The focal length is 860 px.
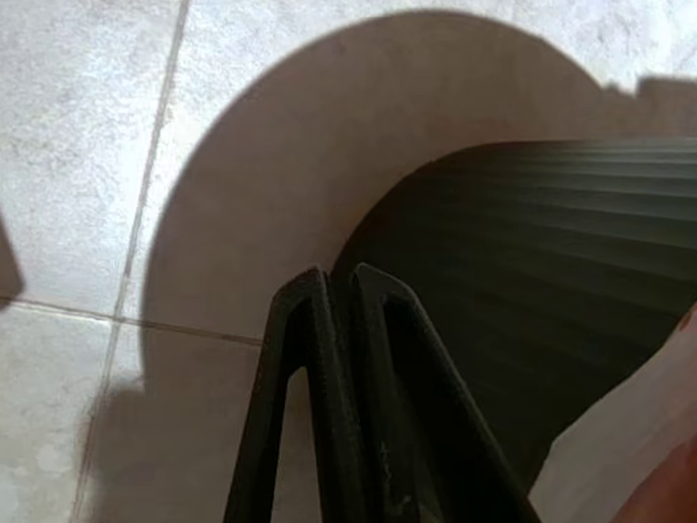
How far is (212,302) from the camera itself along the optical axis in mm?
391

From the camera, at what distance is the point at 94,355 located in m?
0.37

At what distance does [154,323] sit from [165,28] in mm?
127

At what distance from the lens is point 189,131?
0.38 metres

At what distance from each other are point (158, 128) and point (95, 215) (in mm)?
46

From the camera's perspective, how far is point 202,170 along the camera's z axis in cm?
38.0

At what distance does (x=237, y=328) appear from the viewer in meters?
0.40

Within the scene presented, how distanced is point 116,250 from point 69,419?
79mm

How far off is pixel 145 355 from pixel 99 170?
84 millimetres

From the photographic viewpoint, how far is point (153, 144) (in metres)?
0.37

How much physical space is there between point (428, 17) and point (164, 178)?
144mm

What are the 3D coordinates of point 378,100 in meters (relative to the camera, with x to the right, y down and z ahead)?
(0.012, -0.073, 0.407)

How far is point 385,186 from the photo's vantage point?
415 mm

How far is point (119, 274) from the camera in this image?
372 mm

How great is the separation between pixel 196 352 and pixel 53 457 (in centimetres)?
8.0

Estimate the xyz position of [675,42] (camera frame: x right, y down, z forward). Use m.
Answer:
(0.164, -0.110, 0.466)

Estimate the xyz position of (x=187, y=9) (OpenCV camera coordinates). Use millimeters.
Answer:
(-69, -106, 369)

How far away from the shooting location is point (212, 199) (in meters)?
0.38
